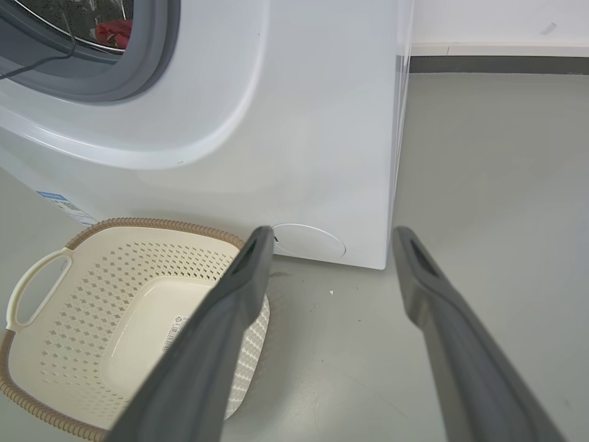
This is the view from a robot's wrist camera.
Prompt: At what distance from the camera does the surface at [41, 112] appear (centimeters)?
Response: 37.8 cm from the camera.

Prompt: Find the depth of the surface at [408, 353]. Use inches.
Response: It's roughly 16.0 in from the lens.

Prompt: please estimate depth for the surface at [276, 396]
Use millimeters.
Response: Maybe 420 mm.

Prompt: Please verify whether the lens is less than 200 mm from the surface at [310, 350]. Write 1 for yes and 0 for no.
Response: 0

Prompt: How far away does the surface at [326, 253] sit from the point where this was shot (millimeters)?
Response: 451 mm, roughly.

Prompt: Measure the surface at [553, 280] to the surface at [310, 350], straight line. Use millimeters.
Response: About 384 mm.

